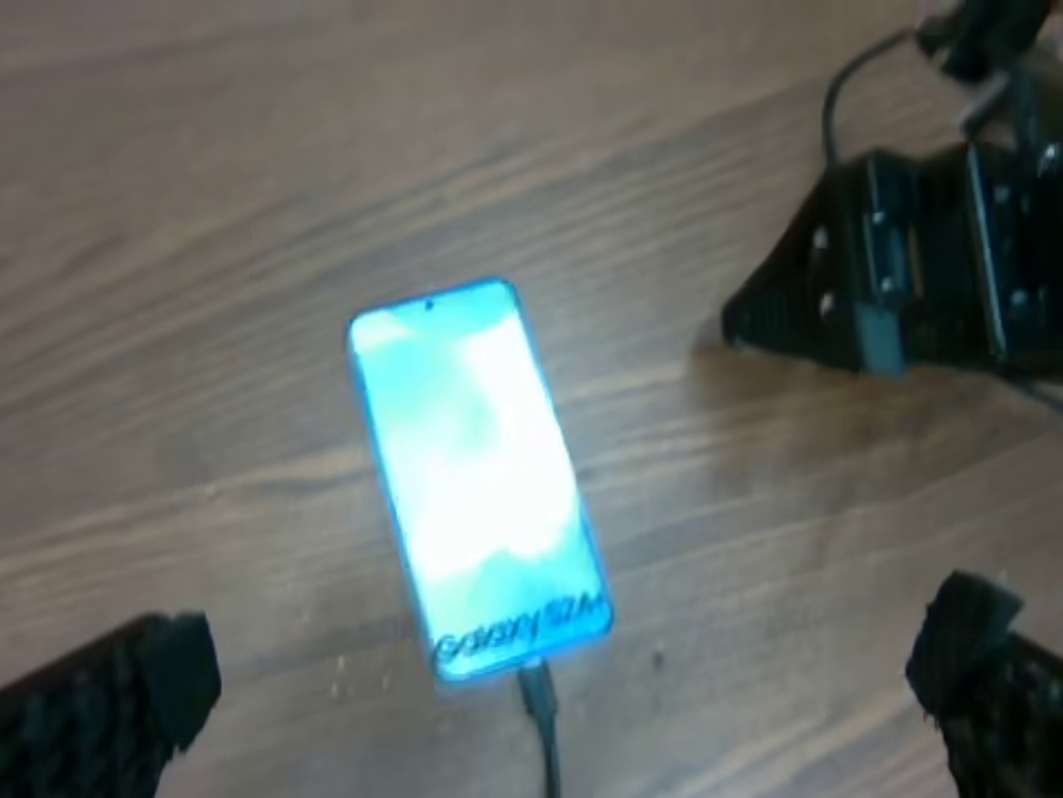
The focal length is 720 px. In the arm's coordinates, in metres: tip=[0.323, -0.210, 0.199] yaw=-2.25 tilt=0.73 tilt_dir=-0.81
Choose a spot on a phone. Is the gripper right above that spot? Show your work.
Phone: pixel (503, 566)
Spot straight below the gripper: (481, 618)
Offset right in the picture ≈ 0.009 m
Offset up in the picture ≈ 0.020 m
Picture right, in the arm's axes = (cos(yaw), sin(yaw)) = (cos(-2.25), sin(-2.25)) = (-0.628, -0.778)
Picture up, in the arm's axes = (-sin(yaw), cos(yaw)) = (0.778, -0.628)
Move = offset right × picture right + offset up × picture up = 0.009 × (-0.628, -0.778) + 0.020 × (0.778, -0.628) = (0.010, -0.020) m
Target = tip + move = (0.323, -0.210) + (0.010, -0.020) = (0.333, -0.230) m
Length of the move = √(0.010² + (-0.020)²) = 0.022 m
Lined up (within 0.02 m)? 0.022 ≥ 0.02, so no
